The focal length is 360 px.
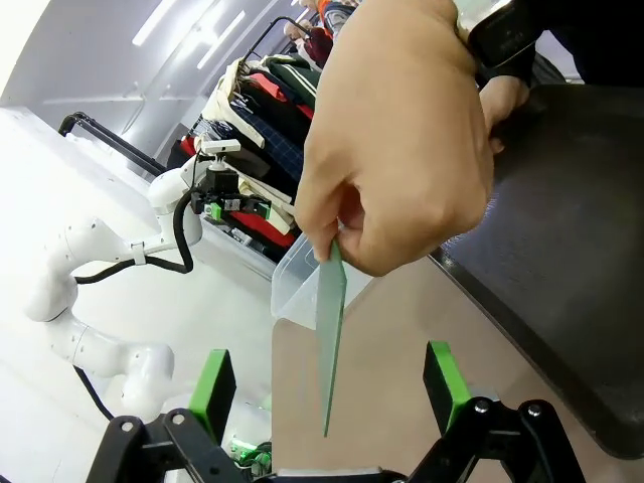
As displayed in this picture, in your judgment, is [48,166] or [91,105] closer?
[48,166]

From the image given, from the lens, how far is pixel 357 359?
53.2 cm

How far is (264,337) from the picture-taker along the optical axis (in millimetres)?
1960

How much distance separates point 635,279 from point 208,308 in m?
1.89

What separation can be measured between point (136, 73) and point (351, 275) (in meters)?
3.45

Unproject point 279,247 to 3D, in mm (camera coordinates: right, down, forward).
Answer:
(-257, -19, 2139)

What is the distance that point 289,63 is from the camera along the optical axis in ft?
5.12

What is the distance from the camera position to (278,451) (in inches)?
21.59

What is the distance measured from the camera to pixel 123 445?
0.256 feet

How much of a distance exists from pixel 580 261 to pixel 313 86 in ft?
4.90

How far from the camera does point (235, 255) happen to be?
6.850ft

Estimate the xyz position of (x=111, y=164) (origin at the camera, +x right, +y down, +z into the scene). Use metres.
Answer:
(-1.232, -0.500, 1.831)

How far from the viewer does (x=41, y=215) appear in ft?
5.20

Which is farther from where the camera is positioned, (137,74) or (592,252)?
(137,74)

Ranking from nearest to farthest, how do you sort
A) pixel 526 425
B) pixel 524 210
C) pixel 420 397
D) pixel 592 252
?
1. pixel 526 425
2. pixel 592 252
3. pixel 524 210
4. pixel 420 397

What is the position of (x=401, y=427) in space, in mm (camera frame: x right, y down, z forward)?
(91, 203, 377)

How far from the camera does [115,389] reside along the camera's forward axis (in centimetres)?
202.6

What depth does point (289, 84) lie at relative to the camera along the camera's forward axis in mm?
1552

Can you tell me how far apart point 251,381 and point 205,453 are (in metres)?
2.12

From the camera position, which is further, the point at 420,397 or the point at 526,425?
the point at 420,397

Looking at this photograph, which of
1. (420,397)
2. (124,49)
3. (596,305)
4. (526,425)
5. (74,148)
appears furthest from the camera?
(124,49)

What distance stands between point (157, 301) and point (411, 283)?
65.08 inches

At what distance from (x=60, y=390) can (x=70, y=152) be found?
176.0 cm
